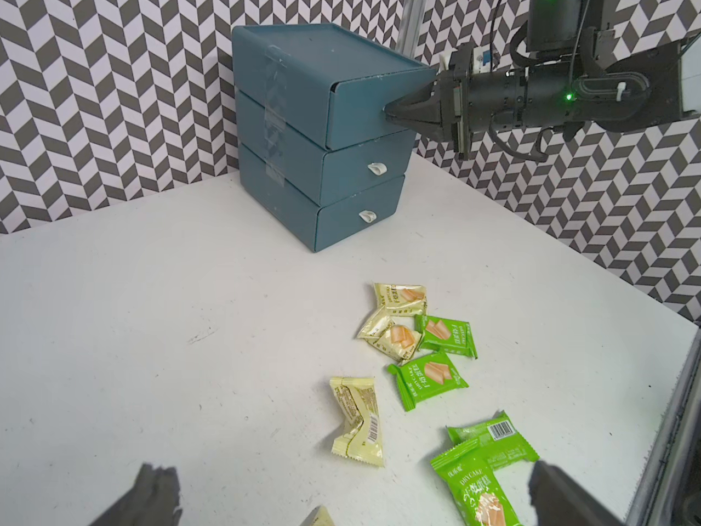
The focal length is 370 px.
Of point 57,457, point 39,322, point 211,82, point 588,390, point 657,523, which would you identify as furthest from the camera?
point 211,82

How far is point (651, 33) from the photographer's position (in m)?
0.569

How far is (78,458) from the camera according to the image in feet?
1.008

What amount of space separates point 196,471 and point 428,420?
0.233 meters

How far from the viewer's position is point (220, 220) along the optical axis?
564 millimetres

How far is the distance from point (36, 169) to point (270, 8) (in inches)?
15.96

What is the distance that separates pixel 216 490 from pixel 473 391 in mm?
289

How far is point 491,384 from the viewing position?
44.7 centimetres

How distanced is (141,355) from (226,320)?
0.096 meters

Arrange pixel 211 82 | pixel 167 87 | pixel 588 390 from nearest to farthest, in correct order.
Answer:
1. pixel 588 390
2. pixel 167 87
3. pixel 211 82

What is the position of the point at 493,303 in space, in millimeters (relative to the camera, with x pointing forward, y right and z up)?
(548, 206, -54)

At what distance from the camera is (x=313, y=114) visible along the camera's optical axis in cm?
43.3

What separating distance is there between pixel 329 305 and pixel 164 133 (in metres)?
0.359

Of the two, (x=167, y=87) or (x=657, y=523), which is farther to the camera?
(x=167, y=87)

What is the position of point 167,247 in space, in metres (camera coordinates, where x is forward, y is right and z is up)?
(0.503, -0.258, 0.020)

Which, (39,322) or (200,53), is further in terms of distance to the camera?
(200,53)

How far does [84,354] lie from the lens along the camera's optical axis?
372 millimetres

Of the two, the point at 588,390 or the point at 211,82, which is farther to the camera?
the point at 211,82

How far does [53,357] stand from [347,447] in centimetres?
31.3

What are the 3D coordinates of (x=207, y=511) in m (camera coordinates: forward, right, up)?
(0.302, -0.120, -0.194)

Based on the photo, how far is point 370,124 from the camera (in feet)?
1.562

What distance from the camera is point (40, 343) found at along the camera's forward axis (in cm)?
37.2

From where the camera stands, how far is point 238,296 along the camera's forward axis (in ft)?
1.528
